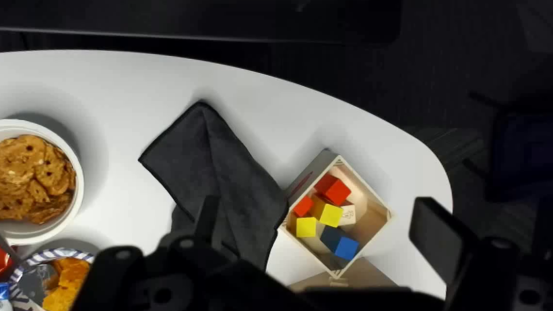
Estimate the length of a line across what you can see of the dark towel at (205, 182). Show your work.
Physical size: about 24.5 cm
Endpoints: (163, 132), (267, 258)
Apparent size = sqrt((267 - 163)^2 + (258 - 132)^2) = 163 px
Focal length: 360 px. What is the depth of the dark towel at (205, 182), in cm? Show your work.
Depth = focal length * physical size / apparent size = 360 * 24.5 / 163 = 54.1 cm
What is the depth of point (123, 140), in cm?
50.3
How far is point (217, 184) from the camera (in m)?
0.508
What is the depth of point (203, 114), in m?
0.491
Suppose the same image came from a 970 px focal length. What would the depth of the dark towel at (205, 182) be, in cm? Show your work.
Depth = focal length * physical size / apparent size = 970 * 24.5 / 163 = 145.8 cm
